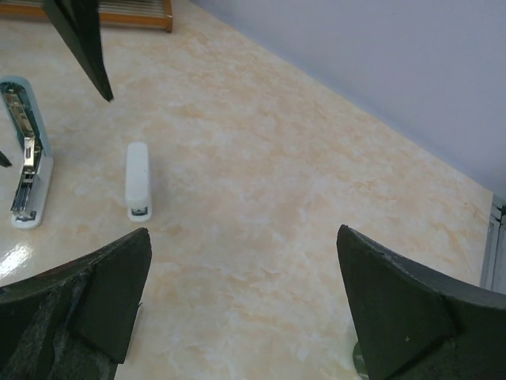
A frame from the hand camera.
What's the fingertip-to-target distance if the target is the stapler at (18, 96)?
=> The stapler at (18, 96) is 33.7 centimeters away.
